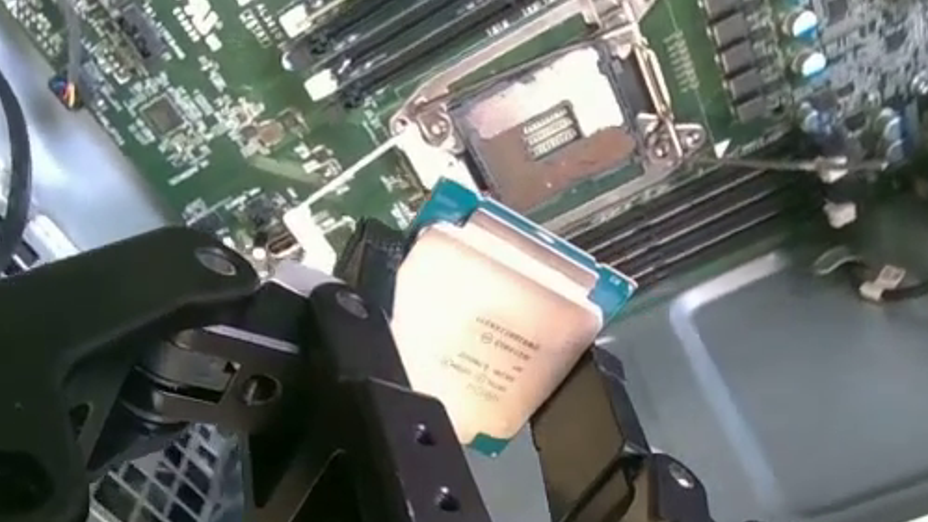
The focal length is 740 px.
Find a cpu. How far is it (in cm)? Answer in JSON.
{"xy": [499, 337], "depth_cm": 14.3}
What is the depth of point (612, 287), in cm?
14.4
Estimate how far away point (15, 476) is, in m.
0.06
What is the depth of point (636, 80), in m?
0.26
